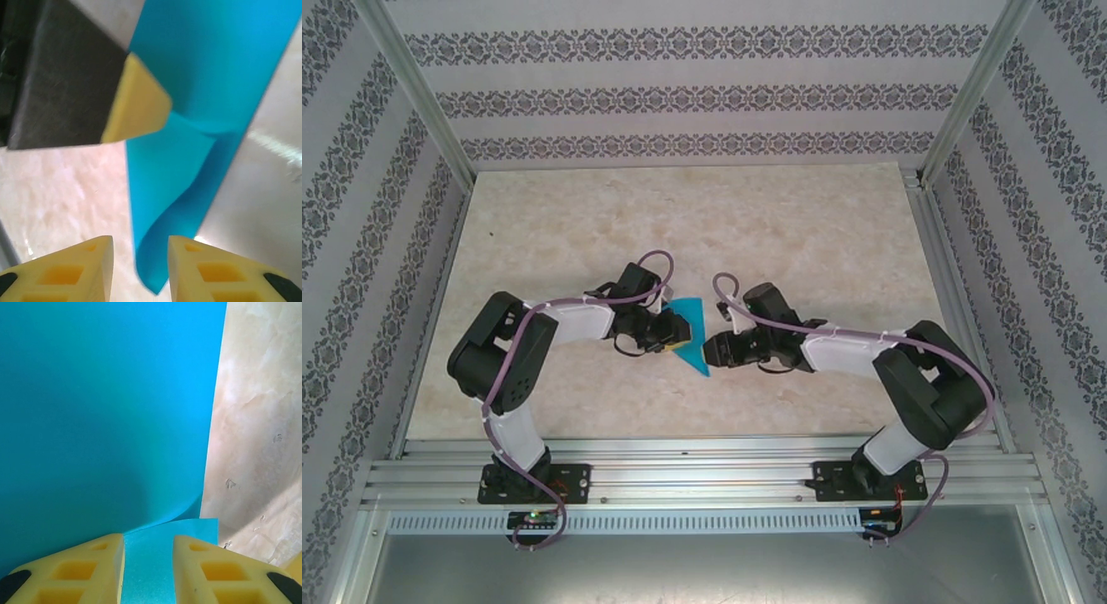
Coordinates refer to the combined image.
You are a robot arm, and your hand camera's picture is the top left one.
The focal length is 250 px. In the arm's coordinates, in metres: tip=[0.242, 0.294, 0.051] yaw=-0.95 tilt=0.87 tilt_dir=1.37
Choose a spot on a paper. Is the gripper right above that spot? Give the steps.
Paper: pixel (191, 188)
Going straight down, the gripper lands at: (193, 231)
Error right in the image ≈ 0.000 m
Error up in the image ≈ 0.022 m
Image right, in the arm's axes = (cos(yaw), sin(yaw)) = (cos(-0.95), sin(-0.95)) = (0.582, -0.813)
Image up, in the arm's axes = (-sin(yaw), cos(yaw)) = (0.813, 0.582)
Move = error right × image right + error up × image up = 0.000 × (0.582, -0.813) + 0.022 × (0.813, 0.582) = (0.018, 0.013) m
Target = tip + move = (0.242, 0.294) + (0.018, 0.013) = (0.260, 0.307) m
Distance to move = √(0.018² + 0.013²) = 0.022 m
Lined up (within 0.02 m)? 0.022 ≥ 0.02, so no
